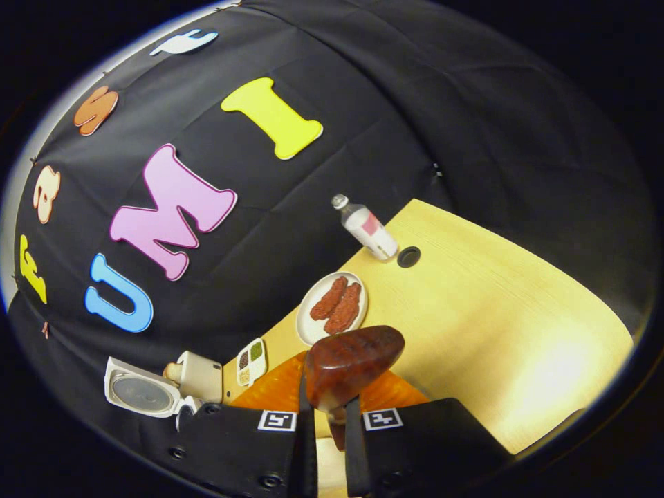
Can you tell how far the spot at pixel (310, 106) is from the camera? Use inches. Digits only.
20.0
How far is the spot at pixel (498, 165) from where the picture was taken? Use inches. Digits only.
19.3
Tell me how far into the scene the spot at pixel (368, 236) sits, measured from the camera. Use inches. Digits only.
16.7
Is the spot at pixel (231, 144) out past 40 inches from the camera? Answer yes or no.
No
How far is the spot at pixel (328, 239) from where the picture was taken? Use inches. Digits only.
26.9
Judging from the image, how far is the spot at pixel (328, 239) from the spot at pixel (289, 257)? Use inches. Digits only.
5.3
